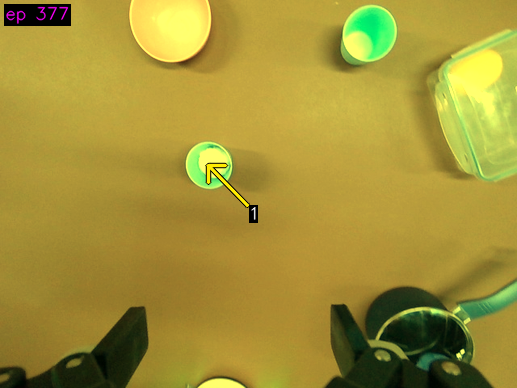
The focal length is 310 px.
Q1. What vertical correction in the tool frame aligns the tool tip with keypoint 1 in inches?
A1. On the wrist cam picture, keypoint 1 is away from where the fingers aim, vertically, by 2.6 inches up.

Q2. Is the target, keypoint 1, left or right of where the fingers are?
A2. Relative to the gripper, keypoint 1 is on the left.

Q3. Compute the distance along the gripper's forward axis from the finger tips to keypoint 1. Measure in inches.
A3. The fingertips would draw level with keypoint 1 after a forward move of 16.6 inches.

